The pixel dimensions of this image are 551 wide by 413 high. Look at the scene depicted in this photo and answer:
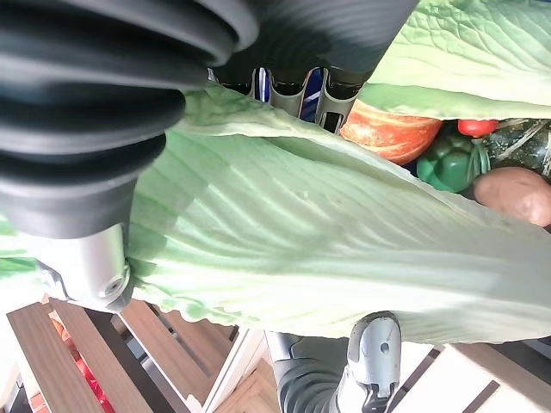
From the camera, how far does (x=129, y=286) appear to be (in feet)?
0.328

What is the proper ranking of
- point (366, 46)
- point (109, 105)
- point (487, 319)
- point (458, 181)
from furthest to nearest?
1. point (458, 181)
2. point (487, 319)
3. point (366, 46)
4. point (109, 105)

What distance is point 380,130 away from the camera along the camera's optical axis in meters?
0.350

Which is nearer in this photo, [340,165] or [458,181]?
[340,165]

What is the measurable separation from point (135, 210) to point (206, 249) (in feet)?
0.089

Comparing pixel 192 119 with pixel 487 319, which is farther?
pixel 487 319

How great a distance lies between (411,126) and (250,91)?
12.01 inches

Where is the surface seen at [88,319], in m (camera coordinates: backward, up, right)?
(-0.627, -0.229, -0.396)

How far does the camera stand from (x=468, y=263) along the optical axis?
4.22 inches

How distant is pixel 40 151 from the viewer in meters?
0.046

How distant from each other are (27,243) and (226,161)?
0.061 metres

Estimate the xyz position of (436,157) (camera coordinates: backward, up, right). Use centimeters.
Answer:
(-40.4, 9.0, 25.5)

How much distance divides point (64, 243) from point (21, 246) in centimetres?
3.8

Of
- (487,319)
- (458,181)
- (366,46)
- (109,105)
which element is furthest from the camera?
(458,181)

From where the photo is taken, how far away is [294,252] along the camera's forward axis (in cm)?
9.8

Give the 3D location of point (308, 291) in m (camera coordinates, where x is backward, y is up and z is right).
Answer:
(-0.101, -0.027, 0.017)

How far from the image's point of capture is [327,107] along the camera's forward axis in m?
0.121

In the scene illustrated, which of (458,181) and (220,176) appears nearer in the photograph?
(220,176)

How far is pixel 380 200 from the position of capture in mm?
104

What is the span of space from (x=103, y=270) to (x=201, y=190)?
0.128 ft

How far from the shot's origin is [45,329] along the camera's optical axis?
585 millimetres

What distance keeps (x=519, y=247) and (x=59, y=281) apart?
0.555 ft

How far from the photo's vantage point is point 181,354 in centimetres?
55.7
